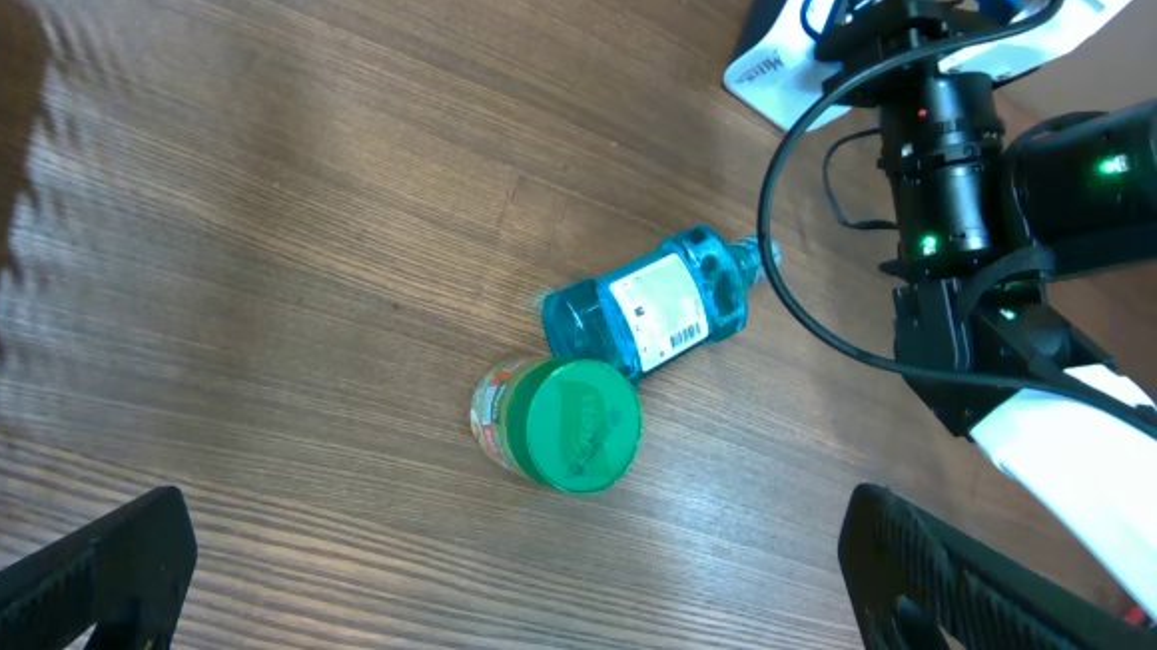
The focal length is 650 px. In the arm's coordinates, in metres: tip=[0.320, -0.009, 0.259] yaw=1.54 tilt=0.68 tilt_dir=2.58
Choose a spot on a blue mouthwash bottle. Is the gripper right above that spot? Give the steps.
Blue mouthwash bottle: at (631, 318)
Spot straight below the gripper: (321, 408)
Error right in the picture ≈ 0.173 m
Error up in the picture ≈ 0.054 m
Picture right, in the arm's axes = (cos(yaw), sin(yaw)) = (cos(1.54), sin(1.54)) = (0.031, 1.000)
Picture up, in the arm's axes = (-sin(yaw), cos(yaw)) = (-1.000, 0.031)
Move = error right * picture right + error up * picture up = 0.173 * (0.031, 1.000) + 0.054 * (-1.000, 0.031) = (-0.049, 0.175) m
Target = tip + move = (0.320, -0.009) + (-0.049, 0.175) = (0.271, 0.166) m
Length of the move = sqrt((-0.049)^2 + 0.175^2) = 0.182 m
Lined up (within 0.02 m)? 0.182 >= 0.02, so no
